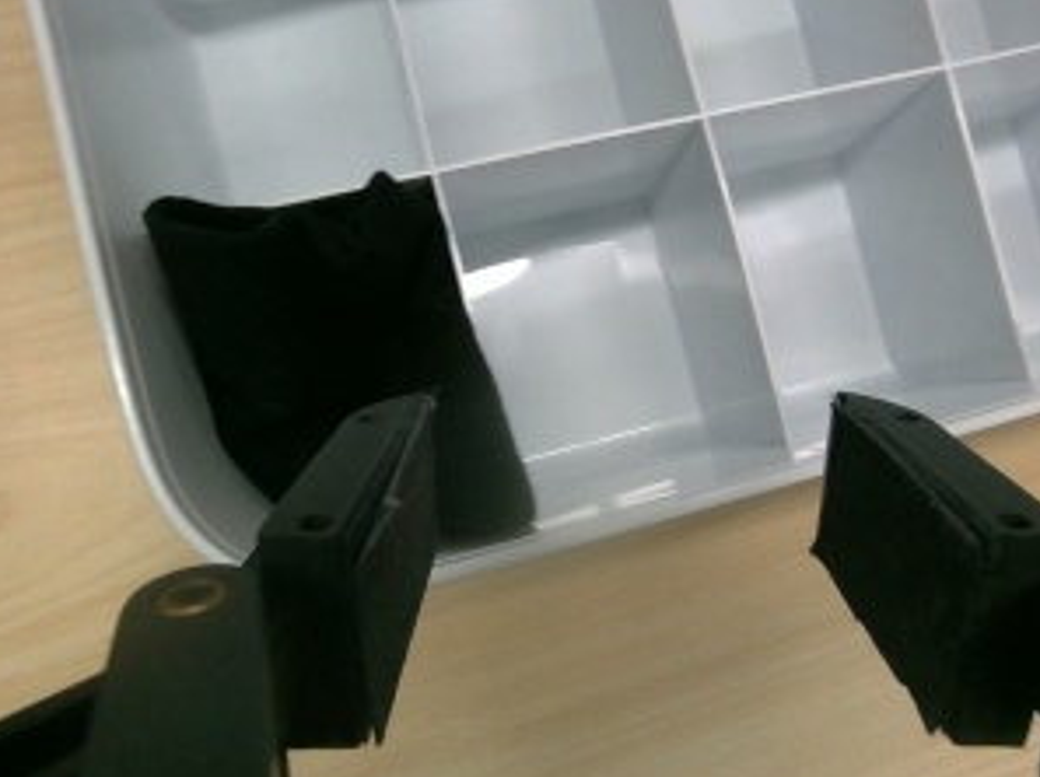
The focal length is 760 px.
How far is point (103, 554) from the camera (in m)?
0.203
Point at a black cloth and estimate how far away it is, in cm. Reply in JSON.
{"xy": [323, 313], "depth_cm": 15.6}
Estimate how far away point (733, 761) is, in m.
0.224
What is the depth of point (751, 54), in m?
0.234
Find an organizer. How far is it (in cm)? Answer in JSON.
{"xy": [926, 194], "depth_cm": 19.9}
